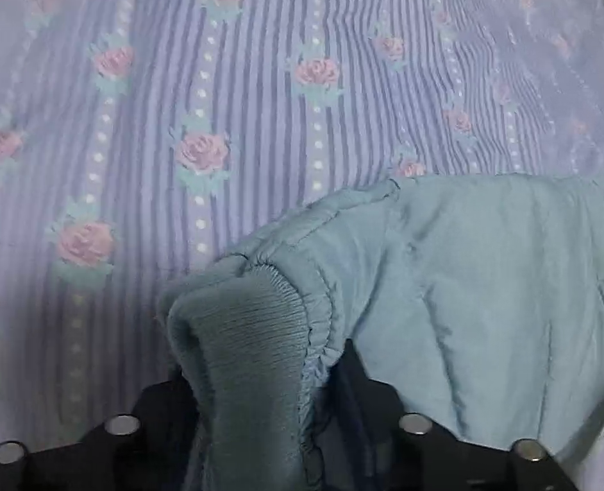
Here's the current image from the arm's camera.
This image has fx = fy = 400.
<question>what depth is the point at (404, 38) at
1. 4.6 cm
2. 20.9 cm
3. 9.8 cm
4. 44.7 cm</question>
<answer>2. 20.9 cm</answer>
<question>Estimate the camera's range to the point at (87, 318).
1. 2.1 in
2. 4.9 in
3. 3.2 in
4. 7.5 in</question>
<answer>2. 4.9 in</answer>
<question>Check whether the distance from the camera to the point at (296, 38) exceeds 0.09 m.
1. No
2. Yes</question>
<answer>2. Yes</answer>
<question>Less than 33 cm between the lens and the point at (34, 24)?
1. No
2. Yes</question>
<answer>2. Yes</answer>
